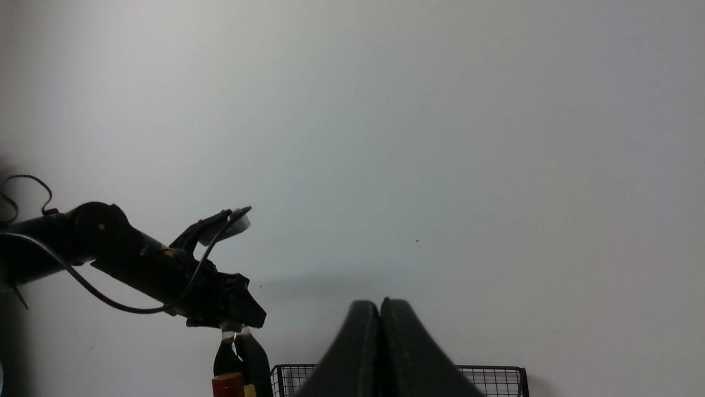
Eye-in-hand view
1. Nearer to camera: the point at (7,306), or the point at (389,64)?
The point at (389,64) is closer to the camera.
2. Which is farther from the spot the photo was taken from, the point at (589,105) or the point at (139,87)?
That's the point at (139,87).
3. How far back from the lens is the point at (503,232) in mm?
Somewhere near 608mm.
